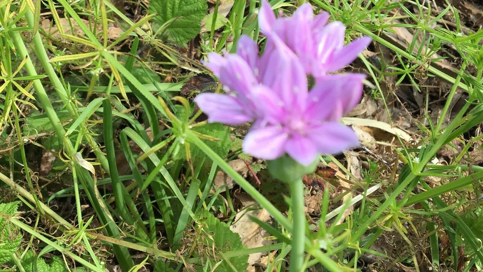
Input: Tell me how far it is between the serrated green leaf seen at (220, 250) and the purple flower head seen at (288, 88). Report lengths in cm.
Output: approximately 13.7 cm
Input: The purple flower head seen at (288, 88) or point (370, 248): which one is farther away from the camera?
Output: point (370, 248)
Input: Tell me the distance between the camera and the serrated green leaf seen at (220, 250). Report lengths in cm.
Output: approximately 34.3 cm
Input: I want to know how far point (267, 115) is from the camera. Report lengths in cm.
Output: approximately 22.6 cm
